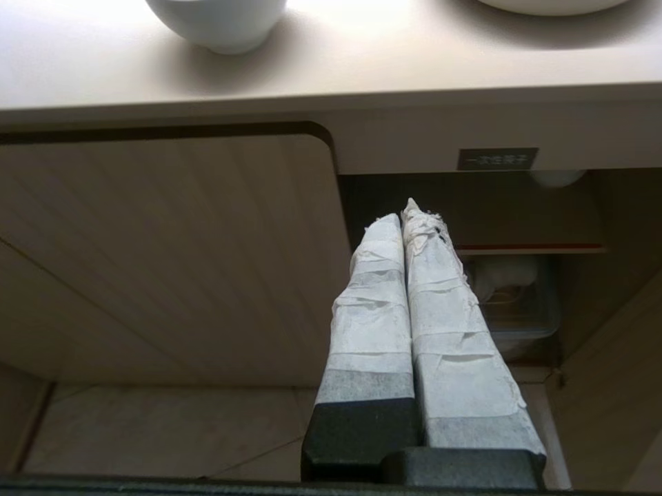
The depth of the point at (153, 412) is 1150 mm.
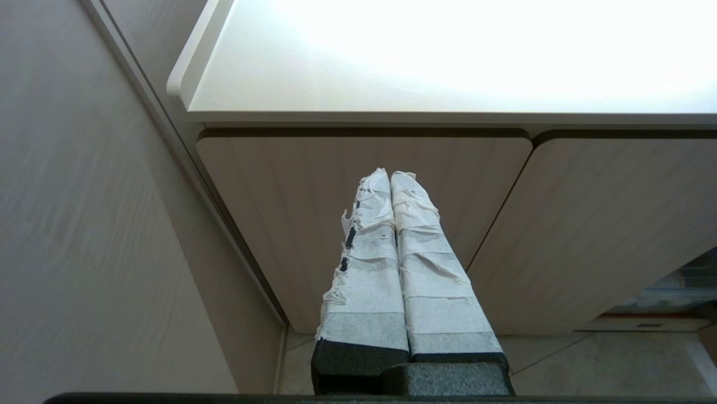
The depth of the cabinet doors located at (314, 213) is 562 mm.
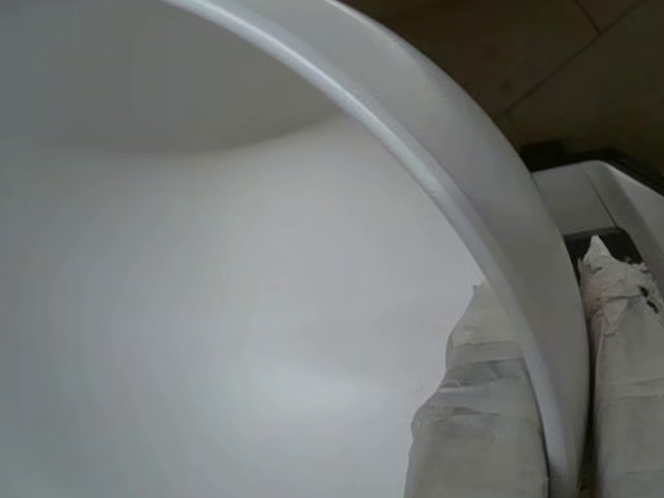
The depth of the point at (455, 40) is 1192 mm.
